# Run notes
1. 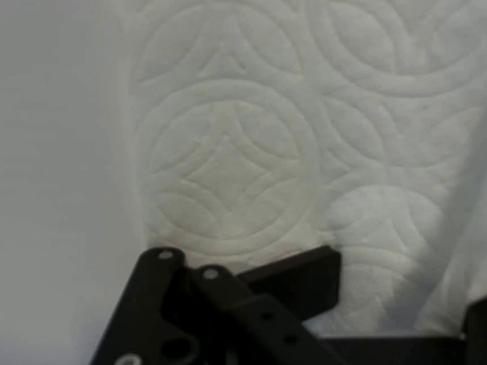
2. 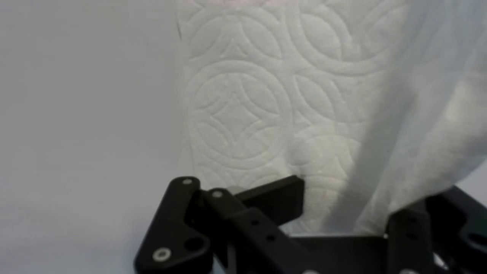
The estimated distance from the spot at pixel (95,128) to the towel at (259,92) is 92 mm.
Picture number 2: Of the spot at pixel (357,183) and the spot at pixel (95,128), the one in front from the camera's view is the spot at pixel (357,183).
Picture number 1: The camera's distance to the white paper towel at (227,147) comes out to 128 mm.
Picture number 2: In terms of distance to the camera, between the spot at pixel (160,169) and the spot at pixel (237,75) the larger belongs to the spot at pixel (160,169).
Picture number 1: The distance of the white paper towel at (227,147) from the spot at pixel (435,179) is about 61 mm.
